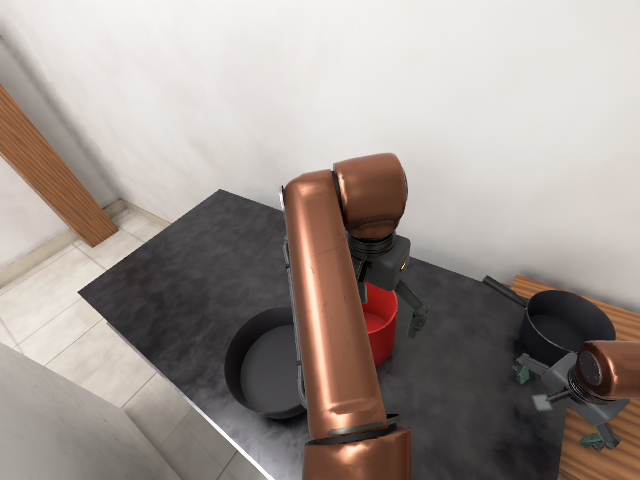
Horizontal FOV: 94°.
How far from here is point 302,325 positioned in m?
0.268

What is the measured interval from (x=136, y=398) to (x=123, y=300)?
1.078 meters

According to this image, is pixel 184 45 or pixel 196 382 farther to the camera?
pixel 184 45

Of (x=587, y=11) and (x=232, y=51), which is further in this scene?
(x=232, y=51)

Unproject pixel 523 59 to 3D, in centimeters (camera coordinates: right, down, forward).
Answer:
(41.3, -36.6, 61.2)

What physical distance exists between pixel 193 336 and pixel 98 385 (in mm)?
1475

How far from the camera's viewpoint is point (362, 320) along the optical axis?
25.9 centimetres

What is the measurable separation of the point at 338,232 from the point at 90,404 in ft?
5.376

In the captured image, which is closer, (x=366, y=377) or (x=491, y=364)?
(x=366, y=377)

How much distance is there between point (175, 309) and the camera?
0.948 meters

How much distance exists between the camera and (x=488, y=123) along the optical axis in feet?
2.374

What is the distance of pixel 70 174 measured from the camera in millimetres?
2480

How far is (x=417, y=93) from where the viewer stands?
2.537ft

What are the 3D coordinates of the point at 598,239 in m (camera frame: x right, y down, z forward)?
(0.690, -0.001, 0.748)

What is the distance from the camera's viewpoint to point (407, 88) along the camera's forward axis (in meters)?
0.780

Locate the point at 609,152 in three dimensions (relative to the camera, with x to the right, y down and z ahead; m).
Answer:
(0.603, -0.182, 0.628)

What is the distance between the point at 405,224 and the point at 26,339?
2.715 m

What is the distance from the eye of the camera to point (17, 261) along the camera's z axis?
2.606 meters

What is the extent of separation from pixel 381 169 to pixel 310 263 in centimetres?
12.6

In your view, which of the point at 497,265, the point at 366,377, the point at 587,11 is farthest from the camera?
the point at 497,265

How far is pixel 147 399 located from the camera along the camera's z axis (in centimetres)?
171.0

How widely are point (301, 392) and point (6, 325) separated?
3101 millimetres

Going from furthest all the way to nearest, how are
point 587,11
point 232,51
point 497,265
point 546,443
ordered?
1. point 232,51
2. point 497,265
3. point 546,443
4. point 587,11
